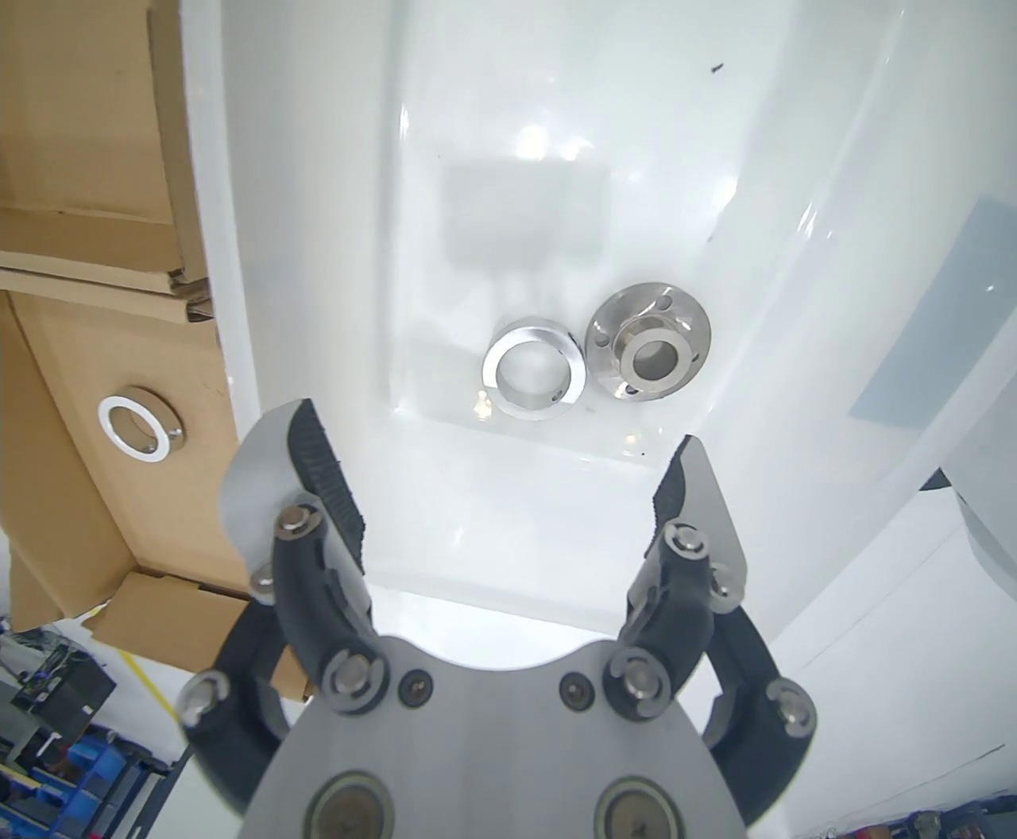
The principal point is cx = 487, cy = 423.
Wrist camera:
What are the coordinates, in cm, of the flanged metal hub in a camera-centered frame with axes x forward, y right, z up?
(15.6, 6.4, 3.5)
